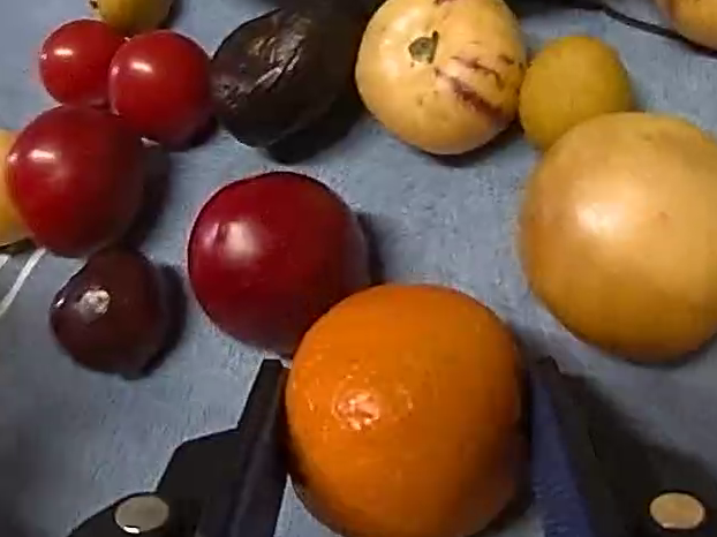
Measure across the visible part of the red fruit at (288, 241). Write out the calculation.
Real span ≈ 3.8 cm
Edge pixels: (207, 317), (338, 196)
Apparent span = √((338 - 207)² + (317 - 196)²) = 178 px
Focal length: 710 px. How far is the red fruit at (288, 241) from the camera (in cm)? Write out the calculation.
Distance from the camera = focal length × real span / apparent span = 710 × 3.8 / 178 = 15.2 cm
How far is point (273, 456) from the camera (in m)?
0.100
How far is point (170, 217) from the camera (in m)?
0.190
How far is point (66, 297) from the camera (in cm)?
16.1
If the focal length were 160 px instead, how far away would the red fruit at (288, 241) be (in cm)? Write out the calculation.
Distance from the camera = focal length × real span / apparent span = 160 × 3.8 / 178 = 3.4 cm
